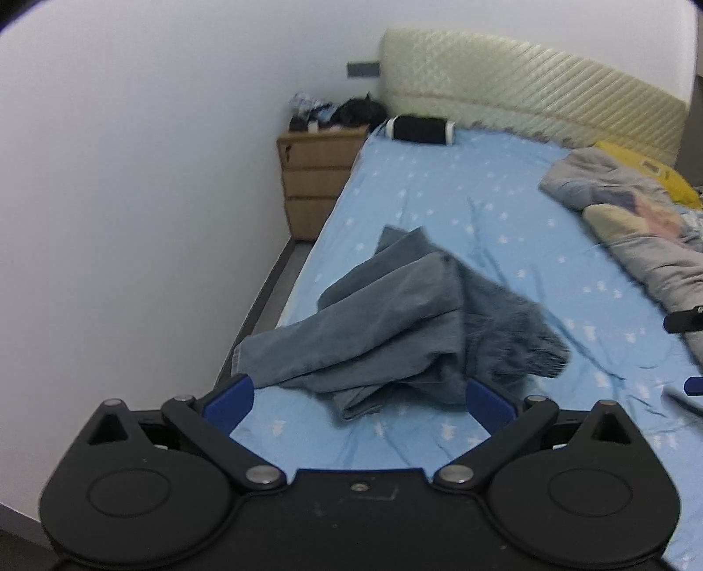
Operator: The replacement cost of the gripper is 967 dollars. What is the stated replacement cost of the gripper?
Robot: The stated replacement cost of the gripper is 967 dollars.
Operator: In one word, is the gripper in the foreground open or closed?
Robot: Open
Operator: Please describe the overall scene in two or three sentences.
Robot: The photograph shows a bedroom with a bed covered by a light blue patterned sheet and a cream, quilted headboard at the far end. A crumpled blue-grey garment lies on the bed in front of a black gripper, and a multicoloured blanket is bunched up on the right. A wooden nightstand with assorted items on top stands beside the bed, next to a pale wall.
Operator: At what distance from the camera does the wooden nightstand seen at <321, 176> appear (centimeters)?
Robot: 139.3 cm
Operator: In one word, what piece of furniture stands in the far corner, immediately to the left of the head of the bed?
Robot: Nightstand
